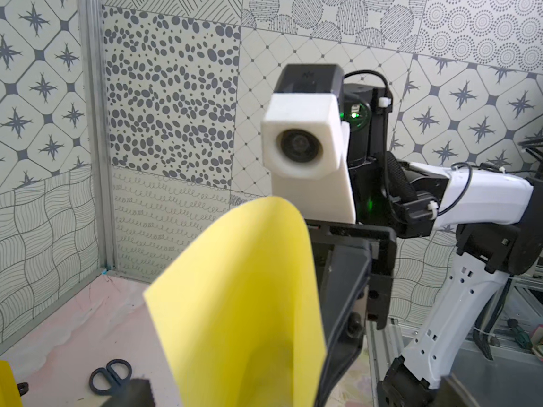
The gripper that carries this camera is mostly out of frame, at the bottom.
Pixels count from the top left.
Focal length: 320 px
- tool-frame planar TCP move to the paper at [232, 302]: left 2.2 centimeters, then up 1.3 centimeters
